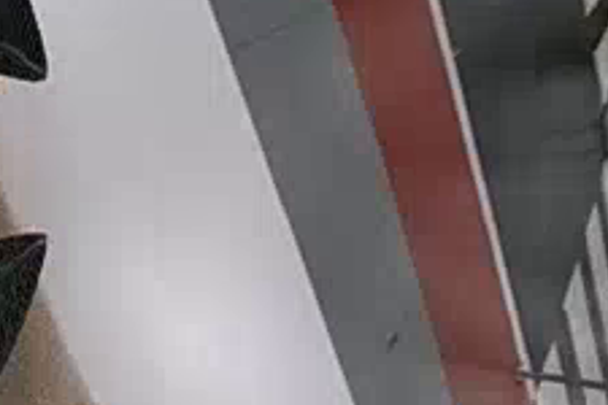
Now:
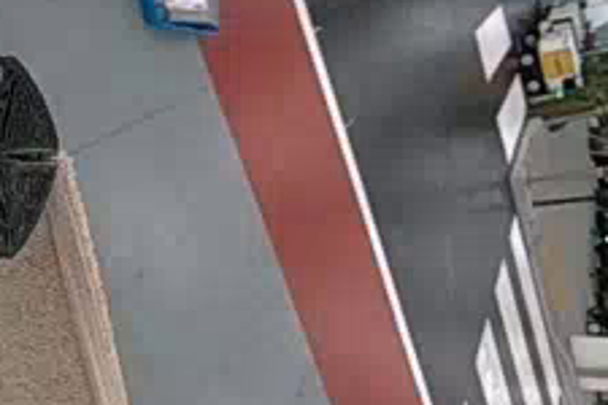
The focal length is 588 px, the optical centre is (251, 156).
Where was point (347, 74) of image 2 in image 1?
out of view
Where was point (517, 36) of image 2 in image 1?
out of view
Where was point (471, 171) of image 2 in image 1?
[569, 109]
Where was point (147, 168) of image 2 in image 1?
[275, 82]
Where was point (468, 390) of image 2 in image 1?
[557, 331]
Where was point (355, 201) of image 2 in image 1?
[460, 131]
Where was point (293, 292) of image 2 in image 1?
[402, 218]
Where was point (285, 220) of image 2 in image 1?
[396, 144]
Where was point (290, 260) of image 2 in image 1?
[401, 185]
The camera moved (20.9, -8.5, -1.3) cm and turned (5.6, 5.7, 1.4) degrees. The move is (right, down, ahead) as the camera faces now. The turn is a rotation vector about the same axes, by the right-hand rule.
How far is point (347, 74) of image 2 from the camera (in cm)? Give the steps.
Match in image 1: out of view, so can't triangulate
Depth by eye ≈ 315.8 cm
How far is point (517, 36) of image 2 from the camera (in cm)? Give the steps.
Match in image 1: out of view, so can't triangulate
Depth by eye ≈ 796.9 cm
